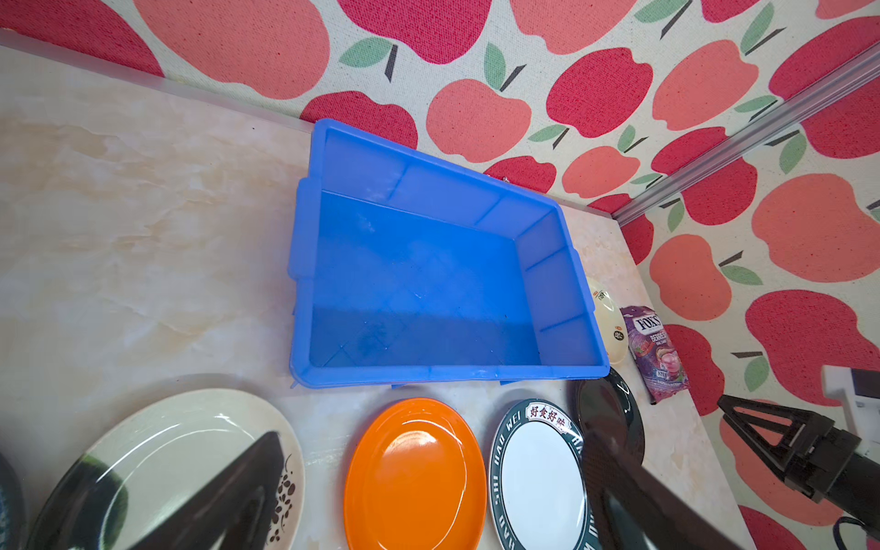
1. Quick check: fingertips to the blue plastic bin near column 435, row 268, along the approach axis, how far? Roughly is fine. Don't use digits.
thirty-two centimetres
